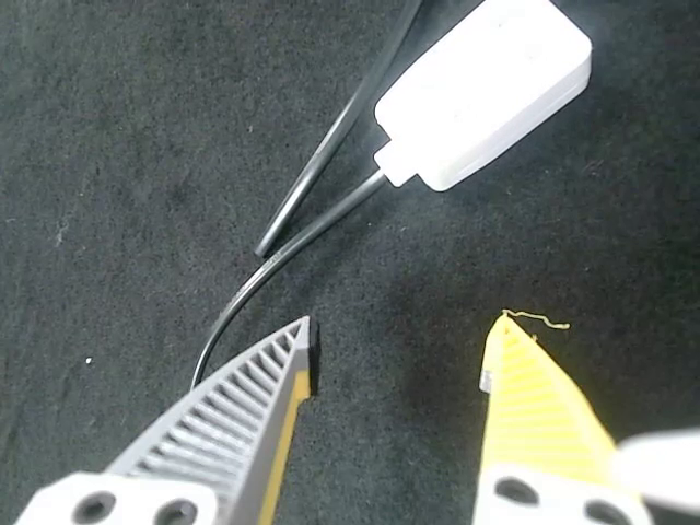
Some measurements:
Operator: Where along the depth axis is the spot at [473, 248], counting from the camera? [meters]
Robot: Approx. 0.137 m
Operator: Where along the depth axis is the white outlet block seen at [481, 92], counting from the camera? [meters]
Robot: Approx. 0.122 m
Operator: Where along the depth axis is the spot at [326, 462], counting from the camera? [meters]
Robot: Approx. 0.145 m
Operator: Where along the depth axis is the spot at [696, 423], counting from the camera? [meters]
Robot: Approx. 0.113 m
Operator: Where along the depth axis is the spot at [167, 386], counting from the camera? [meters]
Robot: Approx. 0.170 m
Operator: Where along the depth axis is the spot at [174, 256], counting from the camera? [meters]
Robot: Approx. 0.176 m
